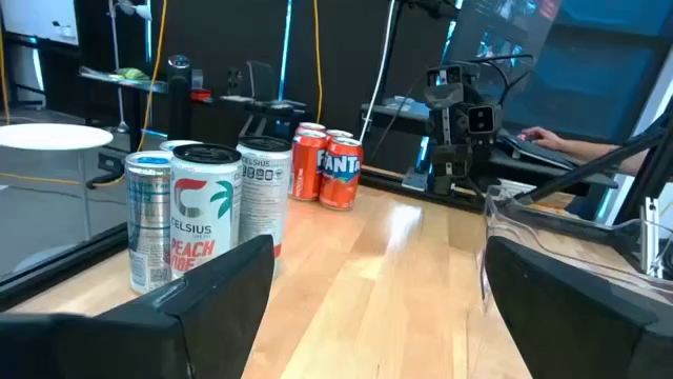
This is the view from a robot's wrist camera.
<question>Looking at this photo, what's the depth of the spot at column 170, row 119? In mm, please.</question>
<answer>About 2457 millimeters from the camera.</answer>
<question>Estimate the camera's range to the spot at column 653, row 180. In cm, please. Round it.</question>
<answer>Approximately 72 centimeters.</answer>
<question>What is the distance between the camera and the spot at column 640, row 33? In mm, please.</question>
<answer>2566 millimeters or so.</answer>
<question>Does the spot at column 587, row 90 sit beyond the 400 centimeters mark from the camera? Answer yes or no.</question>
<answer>No.</answer>
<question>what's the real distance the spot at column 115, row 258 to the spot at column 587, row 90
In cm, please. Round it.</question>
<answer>Roughly 341 centimeters.</answer>
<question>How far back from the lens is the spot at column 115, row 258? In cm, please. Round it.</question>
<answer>Maybe 39 centimeters.</answer>
